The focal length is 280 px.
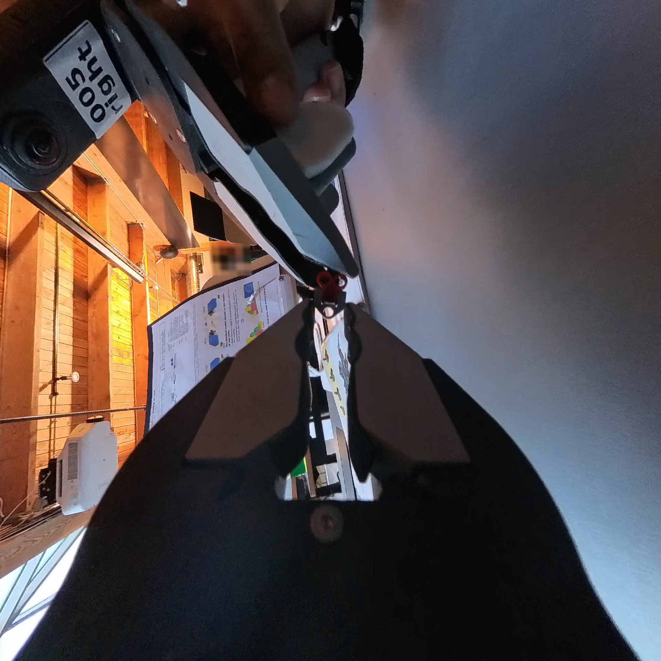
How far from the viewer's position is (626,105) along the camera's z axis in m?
0.07

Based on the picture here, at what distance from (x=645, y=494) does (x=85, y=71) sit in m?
0.27

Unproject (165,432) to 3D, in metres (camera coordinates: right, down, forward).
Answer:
(-0.042, 0.026, 0.070)

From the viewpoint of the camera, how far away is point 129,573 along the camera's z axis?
44mm

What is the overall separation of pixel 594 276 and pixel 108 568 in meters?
0.13

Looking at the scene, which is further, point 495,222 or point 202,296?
point 202,296

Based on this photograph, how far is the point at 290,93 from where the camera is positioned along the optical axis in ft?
0.39

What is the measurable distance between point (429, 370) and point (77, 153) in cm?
20.1

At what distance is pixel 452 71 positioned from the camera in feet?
0.41

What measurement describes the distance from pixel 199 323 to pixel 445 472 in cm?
62.7

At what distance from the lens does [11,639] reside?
3.21 m

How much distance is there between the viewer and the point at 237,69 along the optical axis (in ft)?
0.40

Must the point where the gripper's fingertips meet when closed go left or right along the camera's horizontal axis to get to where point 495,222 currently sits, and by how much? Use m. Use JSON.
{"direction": "right", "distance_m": 0.068}

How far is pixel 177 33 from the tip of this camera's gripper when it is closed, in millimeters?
118

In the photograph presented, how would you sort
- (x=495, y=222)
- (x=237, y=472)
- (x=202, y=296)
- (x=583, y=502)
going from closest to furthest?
(x=237, y=472)
(x=583, y=502)
(x=495, y=222)
(x=202, y=296)

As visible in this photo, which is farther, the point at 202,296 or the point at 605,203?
the point at 202,296

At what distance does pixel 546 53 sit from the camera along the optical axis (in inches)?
3.41

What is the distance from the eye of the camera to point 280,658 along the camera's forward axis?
0.04 m

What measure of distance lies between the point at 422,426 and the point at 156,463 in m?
0.06

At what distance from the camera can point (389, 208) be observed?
207mm

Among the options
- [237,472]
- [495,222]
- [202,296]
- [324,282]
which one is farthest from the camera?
[202,296]

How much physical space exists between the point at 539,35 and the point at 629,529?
15.4cm

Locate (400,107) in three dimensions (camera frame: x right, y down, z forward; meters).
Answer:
(0.044, -0.140, 0.174)

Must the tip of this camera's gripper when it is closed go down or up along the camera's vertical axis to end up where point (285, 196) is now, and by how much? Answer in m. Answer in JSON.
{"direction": "up", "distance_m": 0.040}

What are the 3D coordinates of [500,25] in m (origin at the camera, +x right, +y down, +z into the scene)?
(0.062, -0.110, 0.100)

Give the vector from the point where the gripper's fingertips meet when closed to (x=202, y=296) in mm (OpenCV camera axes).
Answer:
(-284, -60, 464)
